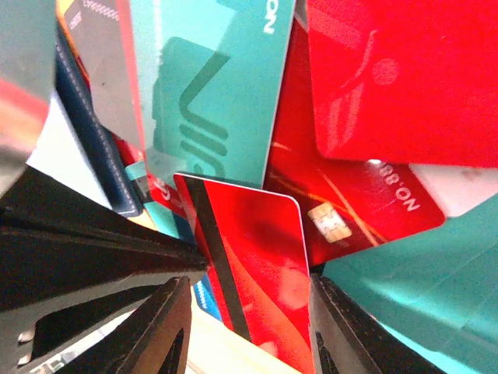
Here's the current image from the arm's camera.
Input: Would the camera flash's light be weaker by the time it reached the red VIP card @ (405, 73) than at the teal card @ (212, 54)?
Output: no
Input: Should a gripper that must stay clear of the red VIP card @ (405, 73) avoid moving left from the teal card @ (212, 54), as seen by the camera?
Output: no
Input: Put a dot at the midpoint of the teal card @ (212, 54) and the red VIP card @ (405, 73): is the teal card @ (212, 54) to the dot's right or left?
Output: left
